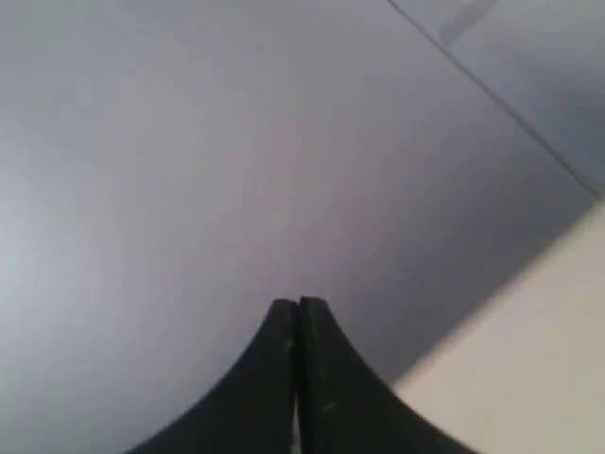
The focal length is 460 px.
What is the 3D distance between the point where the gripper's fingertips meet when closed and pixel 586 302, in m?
0.545

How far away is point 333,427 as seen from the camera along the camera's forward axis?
0.065m

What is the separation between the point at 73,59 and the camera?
2.582 feet

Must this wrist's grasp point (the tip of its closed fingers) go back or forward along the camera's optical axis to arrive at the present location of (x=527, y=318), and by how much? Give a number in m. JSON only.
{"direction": "forward", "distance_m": 0.498}

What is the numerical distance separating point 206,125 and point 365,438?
777 mm

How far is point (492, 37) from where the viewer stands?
0.856m

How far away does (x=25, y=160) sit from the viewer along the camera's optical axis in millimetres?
782

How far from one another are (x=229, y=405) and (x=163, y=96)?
79.1cm

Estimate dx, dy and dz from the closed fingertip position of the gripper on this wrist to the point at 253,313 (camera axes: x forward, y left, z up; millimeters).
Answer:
(709, 84, -158)

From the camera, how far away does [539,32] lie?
2.662ft

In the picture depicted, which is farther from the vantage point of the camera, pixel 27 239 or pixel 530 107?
pixel 530 107

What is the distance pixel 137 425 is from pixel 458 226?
2.197 ft

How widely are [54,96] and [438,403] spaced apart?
75.8 centimetres

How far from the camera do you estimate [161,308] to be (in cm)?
80.4

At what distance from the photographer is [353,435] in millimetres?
63

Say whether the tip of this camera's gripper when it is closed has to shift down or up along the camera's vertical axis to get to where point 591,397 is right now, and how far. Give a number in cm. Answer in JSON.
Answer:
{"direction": "down", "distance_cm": 13.9}

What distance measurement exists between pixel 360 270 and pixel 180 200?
13.52 inches

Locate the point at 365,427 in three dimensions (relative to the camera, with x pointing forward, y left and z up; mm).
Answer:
(65, -9, -31)

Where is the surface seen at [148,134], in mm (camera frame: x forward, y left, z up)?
(795, 259, 122)

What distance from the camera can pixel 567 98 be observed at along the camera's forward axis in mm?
837

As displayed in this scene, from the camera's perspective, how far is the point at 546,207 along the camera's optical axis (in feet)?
2.827

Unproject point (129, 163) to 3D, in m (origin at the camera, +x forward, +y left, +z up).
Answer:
(0.793, 0.290, 0.074)

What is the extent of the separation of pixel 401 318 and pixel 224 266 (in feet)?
1.101
